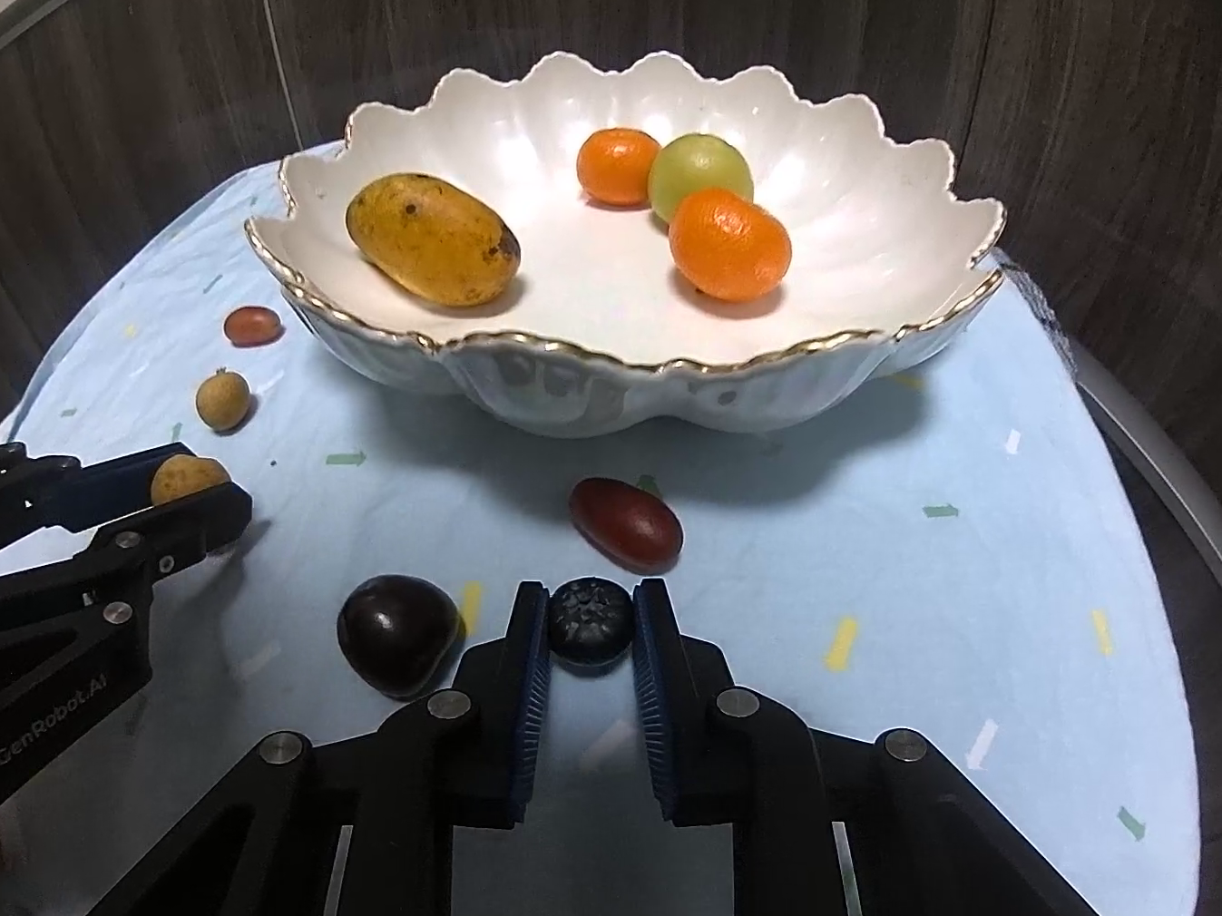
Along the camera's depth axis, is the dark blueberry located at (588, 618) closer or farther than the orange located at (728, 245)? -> closer
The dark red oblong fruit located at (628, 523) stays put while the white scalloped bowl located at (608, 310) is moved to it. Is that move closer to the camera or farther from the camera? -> closer
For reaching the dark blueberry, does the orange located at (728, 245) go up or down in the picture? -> down
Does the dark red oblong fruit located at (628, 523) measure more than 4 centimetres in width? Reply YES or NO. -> NO.
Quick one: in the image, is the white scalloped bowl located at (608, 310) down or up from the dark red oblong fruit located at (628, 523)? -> up
